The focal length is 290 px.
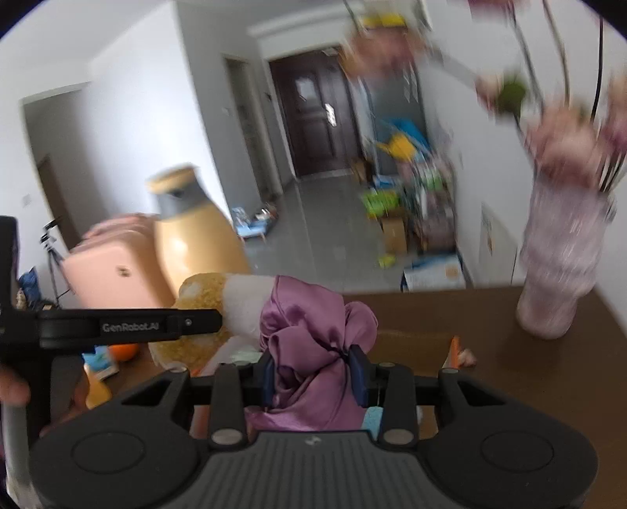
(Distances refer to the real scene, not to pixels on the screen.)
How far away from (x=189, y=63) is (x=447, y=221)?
2626 mm

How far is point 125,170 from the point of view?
2616 millimetres

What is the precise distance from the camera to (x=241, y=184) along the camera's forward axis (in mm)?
3041

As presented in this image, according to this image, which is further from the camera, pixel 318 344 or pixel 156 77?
pixel 156 77

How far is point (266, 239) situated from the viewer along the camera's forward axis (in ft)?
9.657

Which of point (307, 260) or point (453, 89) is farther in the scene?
point (307, 260)

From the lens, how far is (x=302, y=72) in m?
3.599

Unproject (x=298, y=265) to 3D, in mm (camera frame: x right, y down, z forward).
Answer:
(-132, -121, 2348)

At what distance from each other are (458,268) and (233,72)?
3443mm

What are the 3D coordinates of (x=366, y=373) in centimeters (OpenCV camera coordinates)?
(2.0, 3.6, 10.8)

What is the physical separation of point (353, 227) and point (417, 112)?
130.9 centimetres

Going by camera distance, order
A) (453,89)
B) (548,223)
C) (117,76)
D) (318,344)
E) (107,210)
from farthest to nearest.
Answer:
(107,210), (117,76), (453,89), (548,223), (318,344)

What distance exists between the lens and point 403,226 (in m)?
1.959

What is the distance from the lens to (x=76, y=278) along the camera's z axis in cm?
49.5

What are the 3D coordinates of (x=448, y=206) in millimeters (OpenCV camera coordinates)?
(896, -498, 1769)

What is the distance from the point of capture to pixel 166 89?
2.063 meters

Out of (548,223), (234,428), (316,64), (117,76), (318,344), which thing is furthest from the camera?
(316,64)

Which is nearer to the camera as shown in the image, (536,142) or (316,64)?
(536,142)

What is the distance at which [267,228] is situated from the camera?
3111 millimetres

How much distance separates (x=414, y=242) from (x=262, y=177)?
2493mm

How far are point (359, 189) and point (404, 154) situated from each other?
145.9cm

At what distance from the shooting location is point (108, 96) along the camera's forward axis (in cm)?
210.1

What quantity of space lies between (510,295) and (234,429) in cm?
54.6
